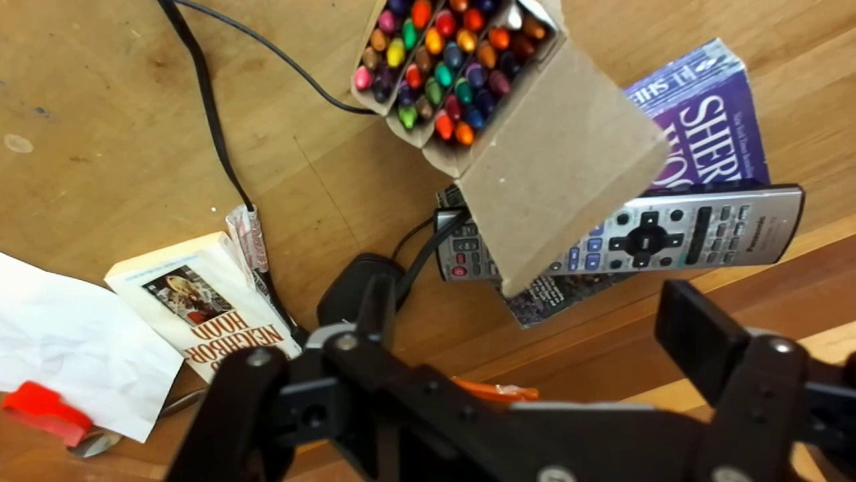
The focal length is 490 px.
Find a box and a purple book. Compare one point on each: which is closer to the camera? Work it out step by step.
Box: pixel (569, 149), depth ≈ 16.8 cm
Purple book: pixel (693, 96), depth ≈ 24.3 cm
Comparison: 16.8 < 24.3
Closer: box
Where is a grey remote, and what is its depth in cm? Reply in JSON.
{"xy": [709, 225], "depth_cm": 26.8}
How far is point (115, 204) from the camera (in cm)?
36.9
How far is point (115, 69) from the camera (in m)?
0.304
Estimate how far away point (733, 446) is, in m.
0.075
